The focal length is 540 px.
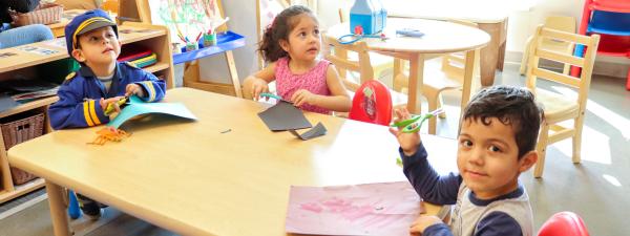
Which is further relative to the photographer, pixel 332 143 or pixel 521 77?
pixel 521 77

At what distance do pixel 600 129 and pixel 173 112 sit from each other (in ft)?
8.61

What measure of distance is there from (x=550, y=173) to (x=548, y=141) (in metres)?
0.18

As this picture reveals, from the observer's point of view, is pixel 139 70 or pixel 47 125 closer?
pixel 139 70

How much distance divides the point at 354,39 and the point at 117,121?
152 cm

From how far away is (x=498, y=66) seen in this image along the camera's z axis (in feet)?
14.5

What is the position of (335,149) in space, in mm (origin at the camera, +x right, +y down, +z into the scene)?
(52, 80, 1360)

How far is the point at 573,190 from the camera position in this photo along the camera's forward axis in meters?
2.46

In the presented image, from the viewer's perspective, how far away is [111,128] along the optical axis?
1484 millimetres

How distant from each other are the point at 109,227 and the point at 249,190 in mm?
1292

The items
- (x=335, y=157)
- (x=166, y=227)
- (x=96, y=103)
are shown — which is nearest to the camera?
(x=166, y=227)

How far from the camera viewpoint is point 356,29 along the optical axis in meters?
2.84

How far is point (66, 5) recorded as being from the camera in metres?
4.71

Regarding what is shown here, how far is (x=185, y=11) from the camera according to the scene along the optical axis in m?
3.37

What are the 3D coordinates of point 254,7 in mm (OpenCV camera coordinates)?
(-394, -720, 3508)

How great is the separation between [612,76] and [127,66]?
379 centimetres

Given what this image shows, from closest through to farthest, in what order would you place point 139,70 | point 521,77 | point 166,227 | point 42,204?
point 166,227
point 139,70
point 42,204
point 521,77

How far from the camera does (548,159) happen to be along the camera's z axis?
2.77 metres

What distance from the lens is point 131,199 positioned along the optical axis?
112cm

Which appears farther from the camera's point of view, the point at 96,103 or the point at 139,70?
the point at 139,70

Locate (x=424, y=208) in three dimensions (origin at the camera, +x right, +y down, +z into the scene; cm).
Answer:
(22, 18, 107)

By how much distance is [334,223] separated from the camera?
1.01 metres

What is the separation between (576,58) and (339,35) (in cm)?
117
